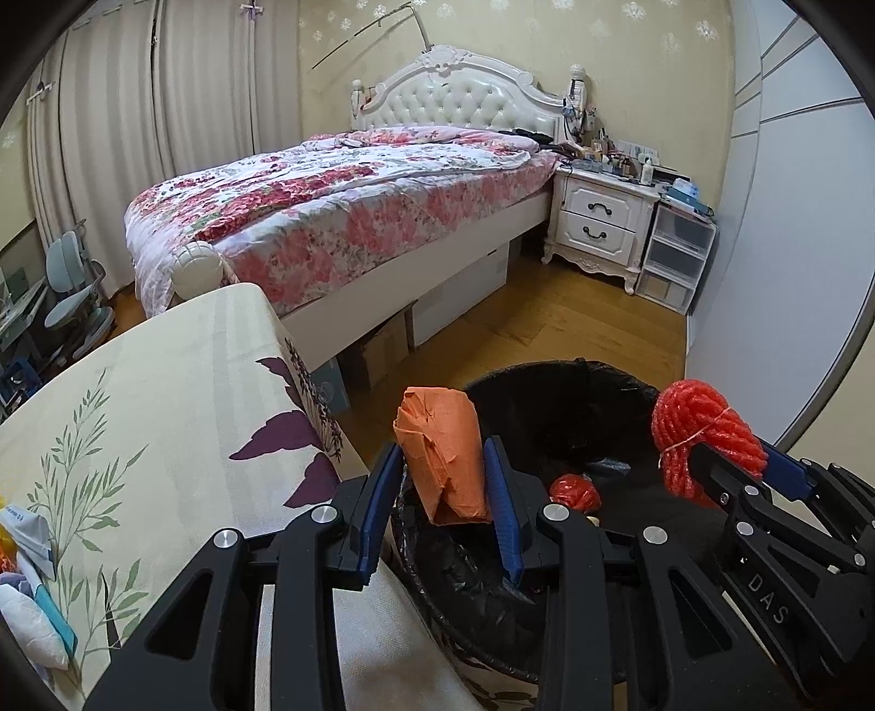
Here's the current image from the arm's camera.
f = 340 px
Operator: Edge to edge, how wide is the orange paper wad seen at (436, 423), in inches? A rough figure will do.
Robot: A gripper closing on the orange paper wad seen at (436, 423) needs an opening of about 1 inch.
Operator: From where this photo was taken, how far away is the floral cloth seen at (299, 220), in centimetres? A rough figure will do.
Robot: From the viewpoint of this photo, the floral cloth seen at (299, 220) is 55 centimetres away.
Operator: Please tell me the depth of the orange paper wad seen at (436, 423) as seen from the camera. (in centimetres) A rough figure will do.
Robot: The range from the camera to the orange paper wad seen at (436, 423) is 12 centimetres.
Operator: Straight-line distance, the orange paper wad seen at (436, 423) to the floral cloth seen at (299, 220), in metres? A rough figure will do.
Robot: The Euclidean distance from the orange paper wad seen at (436, 423) to the floral cloth seen at (299, 220) measures 0.59 metres.
